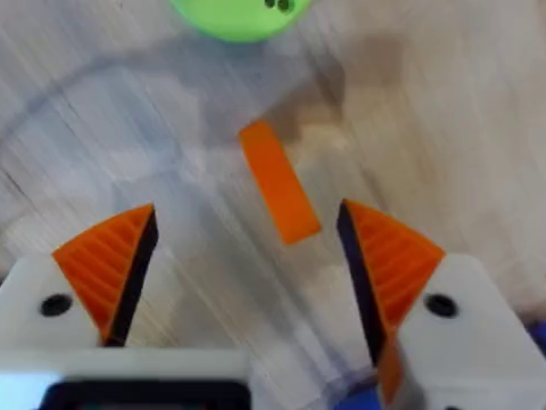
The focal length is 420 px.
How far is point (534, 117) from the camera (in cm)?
27.8
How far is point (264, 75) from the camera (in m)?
0.26
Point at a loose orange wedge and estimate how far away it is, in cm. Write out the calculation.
Position in the image: (279, 181)
Endpoints: (260, 190), (294, 173)
Size in pixels = √((294 − 260)² + (190 − 173)²) = 38 px
Actual size ≈ 1.9 cm
Distance from the camera = focal length × actual size / size in pixels = 420 × 1.9 / 38 = 21.0 cm
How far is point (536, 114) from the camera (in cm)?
27.7
